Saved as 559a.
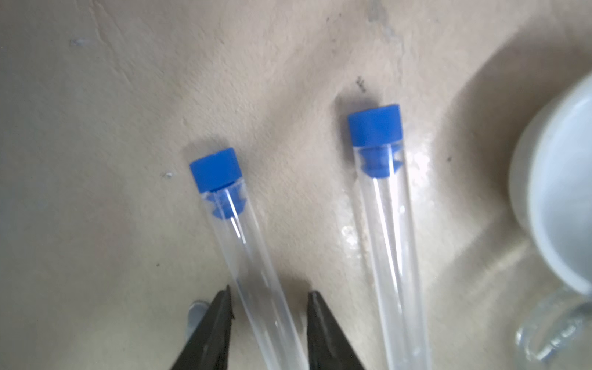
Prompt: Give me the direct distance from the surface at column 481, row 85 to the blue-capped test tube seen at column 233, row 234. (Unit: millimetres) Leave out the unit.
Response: 100

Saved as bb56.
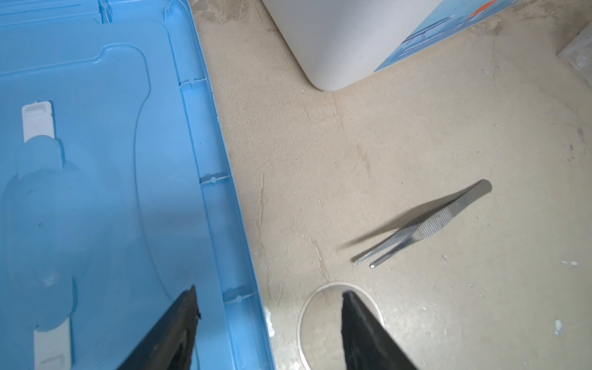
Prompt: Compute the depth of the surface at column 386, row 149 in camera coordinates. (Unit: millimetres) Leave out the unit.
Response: 215

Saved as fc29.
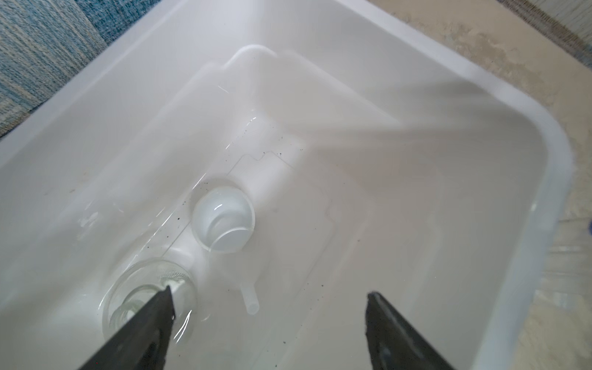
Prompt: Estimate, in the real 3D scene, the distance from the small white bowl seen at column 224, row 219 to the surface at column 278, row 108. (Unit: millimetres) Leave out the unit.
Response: 133

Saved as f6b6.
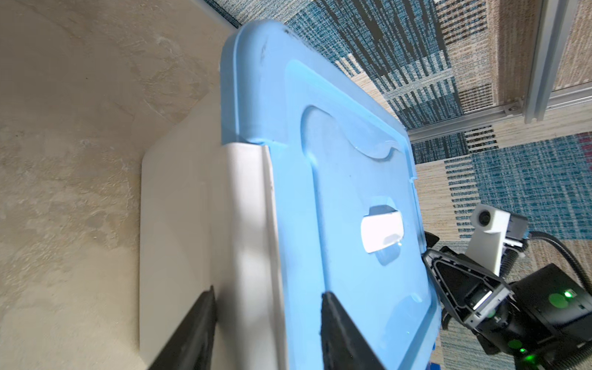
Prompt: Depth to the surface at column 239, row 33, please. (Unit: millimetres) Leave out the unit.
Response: 121

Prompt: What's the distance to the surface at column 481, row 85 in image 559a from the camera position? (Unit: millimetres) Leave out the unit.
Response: 88

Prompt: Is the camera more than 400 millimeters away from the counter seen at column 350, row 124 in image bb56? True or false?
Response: false

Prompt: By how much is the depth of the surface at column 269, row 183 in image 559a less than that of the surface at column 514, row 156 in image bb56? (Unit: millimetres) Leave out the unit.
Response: 151

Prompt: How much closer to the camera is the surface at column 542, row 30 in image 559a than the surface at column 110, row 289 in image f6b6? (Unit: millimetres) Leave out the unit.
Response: 113

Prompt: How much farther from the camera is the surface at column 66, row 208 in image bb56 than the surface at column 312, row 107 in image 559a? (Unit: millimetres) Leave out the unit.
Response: 62

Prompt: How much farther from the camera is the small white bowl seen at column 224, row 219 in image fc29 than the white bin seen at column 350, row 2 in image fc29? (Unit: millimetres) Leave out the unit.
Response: 122

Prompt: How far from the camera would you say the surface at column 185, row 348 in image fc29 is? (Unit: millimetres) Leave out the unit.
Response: 244

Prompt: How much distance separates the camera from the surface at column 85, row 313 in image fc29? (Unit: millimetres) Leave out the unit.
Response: 230

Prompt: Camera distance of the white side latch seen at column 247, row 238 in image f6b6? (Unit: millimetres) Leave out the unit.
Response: 96

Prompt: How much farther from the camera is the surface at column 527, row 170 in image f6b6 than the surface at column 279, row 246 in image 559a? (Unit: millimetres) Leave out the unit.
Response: 570

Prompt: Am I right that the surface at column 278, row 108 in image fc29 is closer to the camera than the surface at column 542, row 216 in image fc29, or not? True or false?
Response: false

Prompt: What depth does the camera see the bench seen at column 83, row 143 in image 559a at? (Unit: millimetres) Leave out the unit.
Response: 84

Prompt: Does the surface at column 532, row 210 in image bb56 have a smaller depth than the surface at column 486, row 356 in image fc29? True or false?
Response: false

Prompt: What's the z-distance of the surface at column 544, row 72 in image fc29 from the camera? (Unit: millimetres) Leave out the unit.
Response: 387

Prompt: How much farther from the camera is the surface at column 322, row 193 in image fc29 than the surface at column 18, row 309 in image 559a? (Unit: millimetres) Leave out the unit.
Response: 200

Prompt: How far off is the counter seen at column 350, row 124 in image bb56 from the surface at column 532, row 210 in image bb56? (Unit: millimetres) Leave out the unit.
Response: 170

